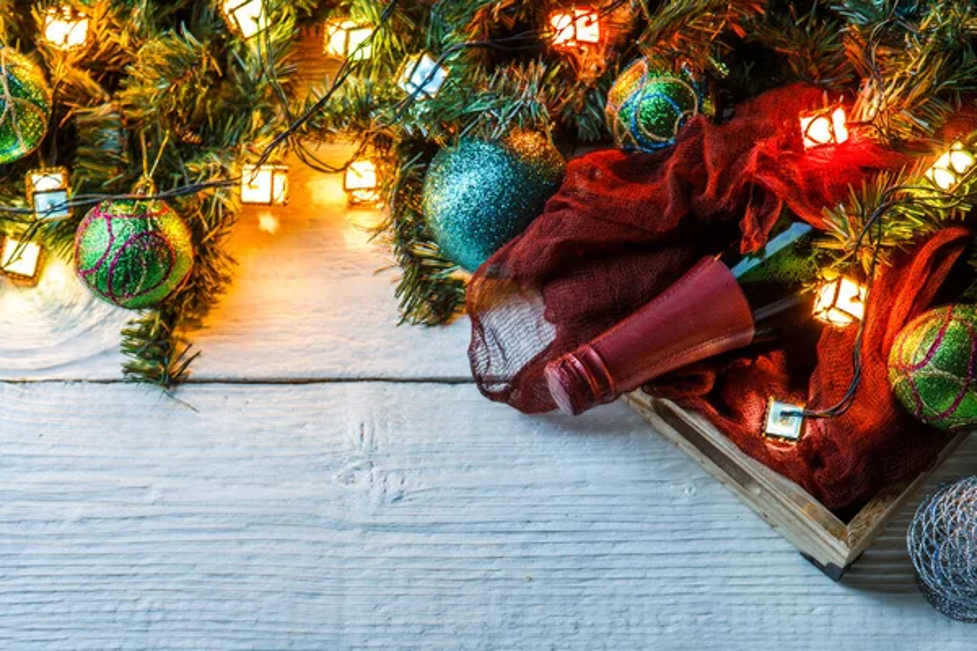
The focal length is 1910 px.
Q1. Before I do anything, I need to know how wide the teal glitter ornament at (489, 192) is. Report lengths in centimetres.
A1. ~8 cm

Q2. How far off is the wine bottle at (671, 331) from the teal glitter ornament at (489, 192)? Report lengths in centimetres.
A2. ~13 cm

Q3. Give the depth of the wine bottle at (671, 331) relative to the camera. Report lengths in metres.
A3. ~0.98 m

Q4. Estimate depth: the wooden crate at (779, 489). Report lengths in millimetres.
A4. ~1011 mm

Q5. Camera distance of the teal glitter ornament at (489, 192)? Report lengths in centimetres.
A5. ~102 cm

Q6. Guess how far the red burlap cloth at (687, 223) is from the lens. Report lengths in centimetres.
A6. ~101 cm

